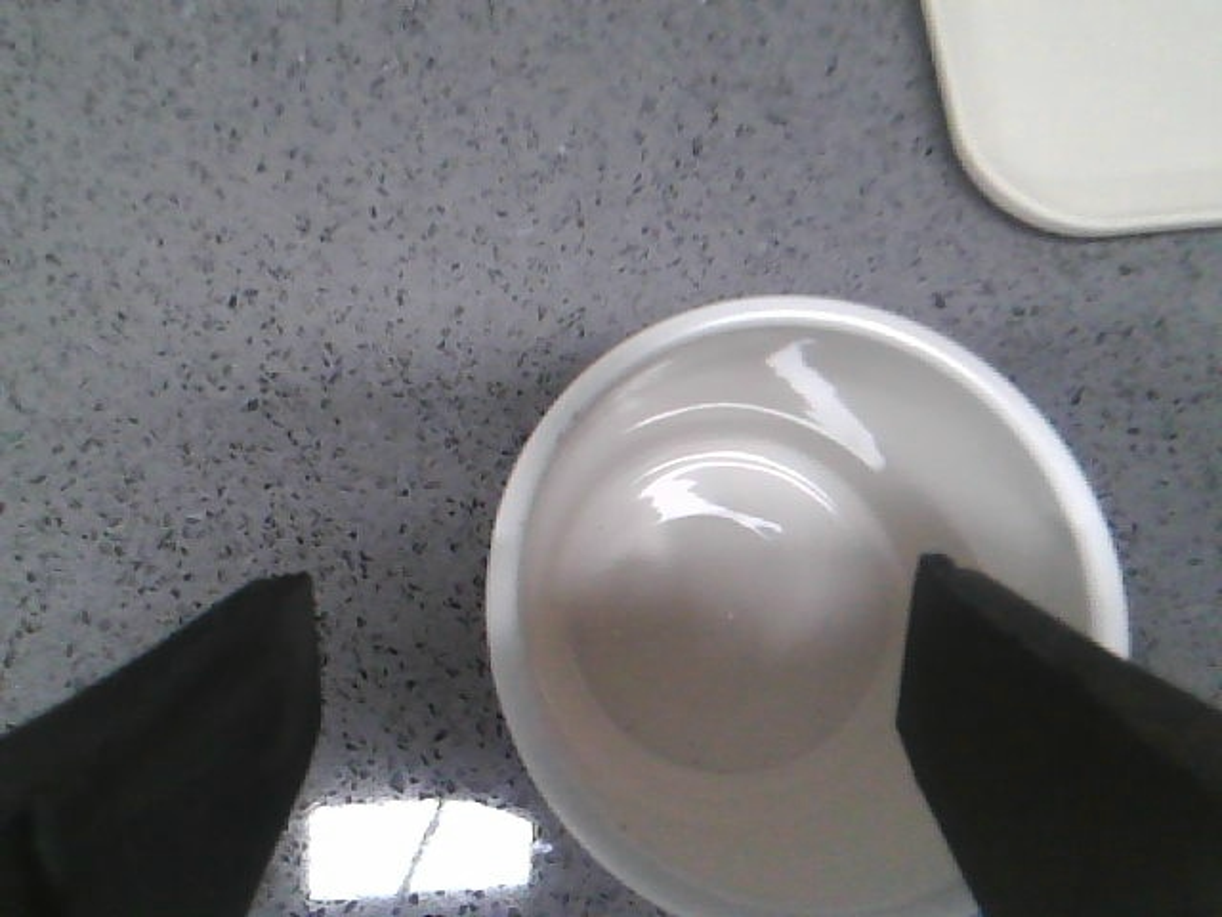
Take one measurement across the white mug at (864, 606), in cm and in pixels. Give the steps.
Physical size ≈ 9.7 cm
Edge pixels: (487, 606), (1127, 606)
Size in pixels = 1127 - 487 = 640 px
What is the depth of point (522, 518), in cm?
14.6
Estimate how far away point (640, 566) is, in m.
0.22
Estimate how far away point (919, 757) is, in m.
0.10
